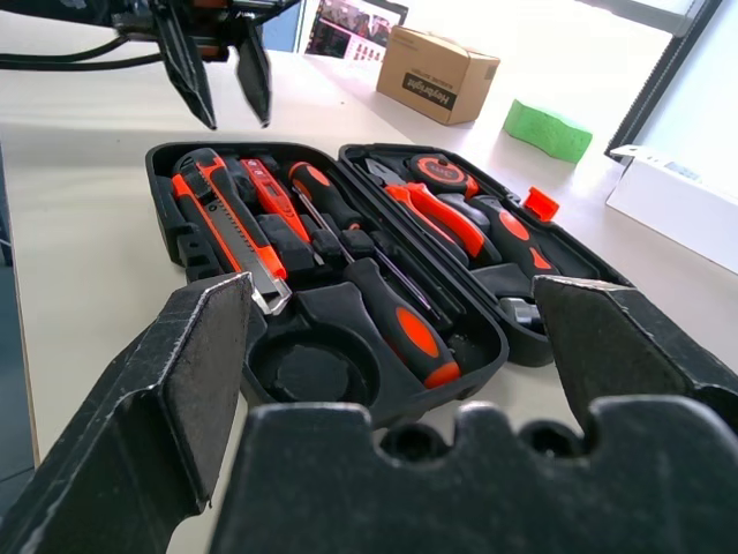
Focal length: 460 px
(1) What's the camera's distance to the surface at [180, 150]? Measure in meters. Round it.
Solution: 0.31 m
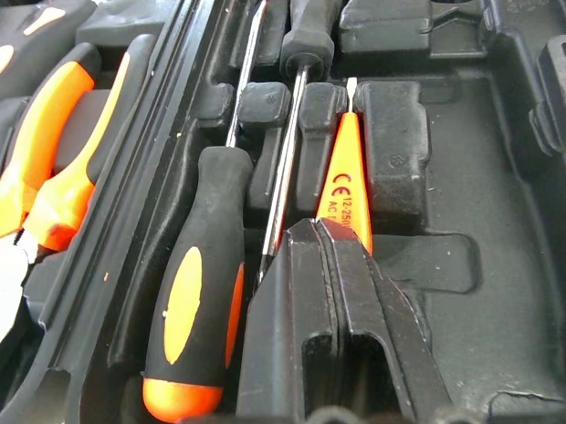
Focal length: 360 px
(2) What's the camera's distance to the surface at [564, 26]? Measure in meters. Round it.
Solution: 0.12 m
